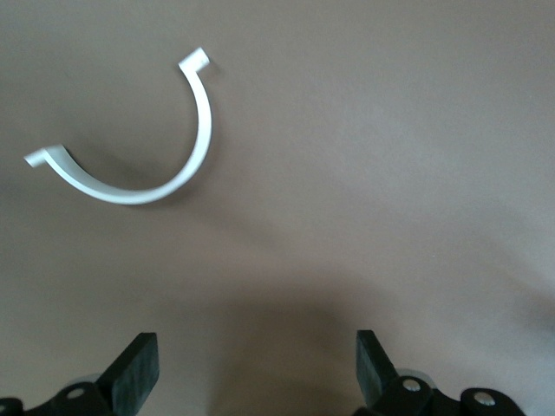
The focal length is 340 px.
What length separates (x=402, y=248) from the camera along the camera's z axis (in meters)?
0.375

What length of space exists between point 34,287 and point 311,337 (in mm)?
316

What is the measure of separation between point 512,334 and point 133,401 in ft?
1.473

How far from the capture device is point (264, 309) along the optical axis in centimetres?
38.5

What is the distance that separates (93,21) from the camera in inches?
12.03

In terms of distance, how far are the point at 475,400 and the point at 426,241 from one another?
29.9 cm

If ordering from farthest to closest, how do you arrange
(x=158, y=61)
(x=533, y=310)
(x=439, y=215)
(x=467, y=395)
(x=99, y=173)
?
(x=533, y=310) > (x=439, y=215) > (x=99, y=173) > (x=158, y=61) > (x=467, y=395)

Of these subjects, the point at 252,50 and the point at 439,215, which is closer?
the point at 252,50

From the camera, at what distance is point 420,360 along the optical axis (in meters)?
0.411

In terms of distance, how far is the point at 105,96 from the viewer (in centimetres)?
32.2

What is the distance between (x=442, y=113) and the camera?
341 millimetres

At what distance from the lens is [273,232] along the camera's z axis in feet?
1.191

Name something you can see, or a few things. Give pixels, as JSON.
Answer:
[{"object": "white plastic half-ring", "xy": [133, 197]}]

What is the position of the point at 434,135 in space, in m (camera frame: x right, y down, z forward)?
(0.160, -0.079, 0.346)

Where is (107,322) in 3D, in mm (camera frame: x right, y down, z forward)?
(-196, 126, 380)

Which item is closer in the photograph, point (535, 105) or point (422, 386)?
point (422, 386)

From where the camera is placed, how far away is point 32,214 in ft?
1.134

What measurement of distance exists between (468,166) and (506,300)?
17.3 cm
